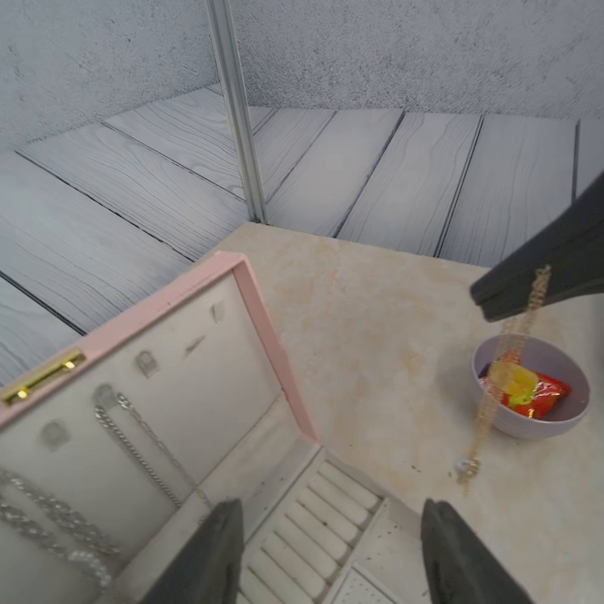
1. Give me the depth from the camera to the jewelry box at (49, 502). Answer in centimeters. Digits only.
16.0
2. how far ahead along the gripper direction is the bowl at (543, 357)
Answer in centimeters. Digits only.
26.2
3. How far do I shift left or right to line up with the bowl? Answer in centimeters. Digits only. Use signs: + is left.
-24.9
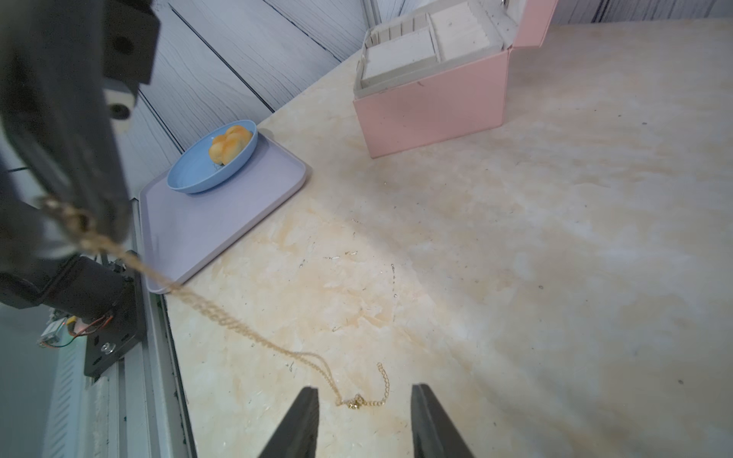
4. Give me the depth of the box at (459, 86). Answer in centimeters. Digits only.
27.8
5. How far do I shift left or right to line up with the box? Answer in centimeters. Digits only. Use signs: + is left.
-10.3
